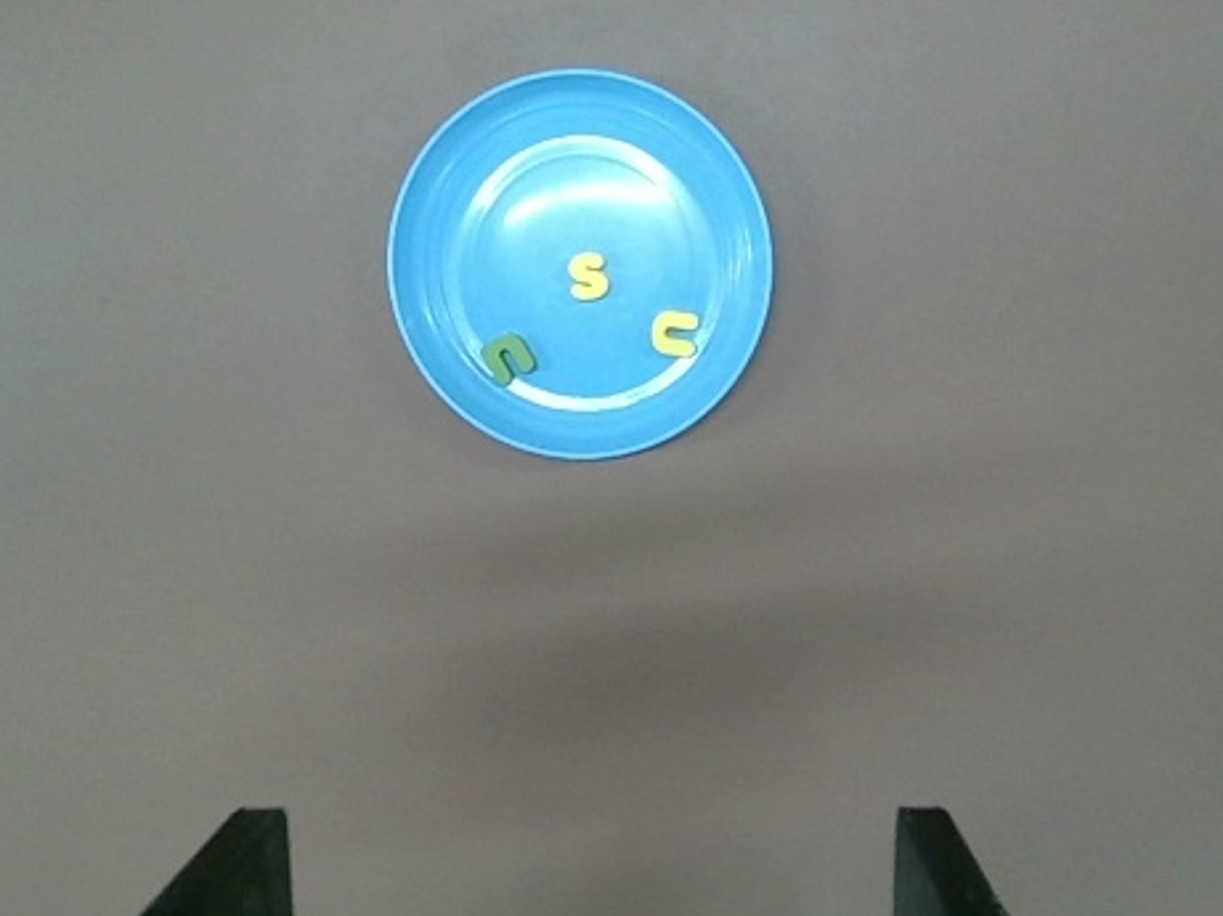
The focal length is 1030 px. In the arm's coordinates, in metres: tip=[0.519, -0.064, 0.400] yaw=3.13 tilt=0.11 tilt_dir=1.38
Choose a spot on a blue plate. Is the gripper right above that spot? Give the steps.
Blue plate: at (579, 242)
Where the gripper would land: (655, 417)
Error right in the picture ≈ -0.039 m
Error up in the picture ≈ 0.091 m
Picture right, in the arm's axes = (cos(yaw), sin(yaw)) = (cos(3.13), sin(3.13)) = (-1.000, 0.012)
Picture up, in the arm's axes = (-sin(yaw), cos(yaw)) = (-0.012, -1.000)
Move = error right · picture right + error up · picture up = -0.039 · (-1.000, 0.012) + 0.091 · (-0.012, -1.000) = (0.038, -0.091) m
Goal = tip + move = (0.519, -0.064) + (0.038, -0.091) = (0.557, -0.155) m
Length of the move = √(0.038² + (-0.091)²) = 0.099 m
Lined up (within 0.02 m)? 0.099 ≥ 0.02, so no
